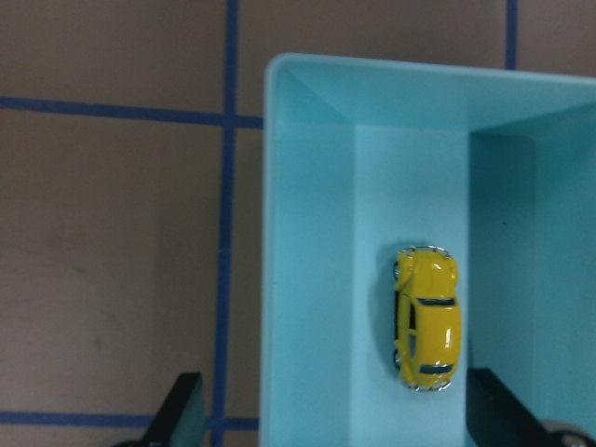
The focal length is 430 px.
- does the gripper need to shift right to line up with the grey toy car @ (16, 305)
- I can't tell, because I don't see any grey toy car.
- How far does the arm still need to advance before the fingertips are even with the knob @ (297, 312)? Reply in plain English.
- No knob in view, so I can't say.
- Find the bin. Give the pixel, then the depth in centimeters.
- (307, 279), 34.3 centimeters
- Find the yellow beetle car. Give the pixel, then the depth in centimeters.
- (426, 319), 30.6 centimeters
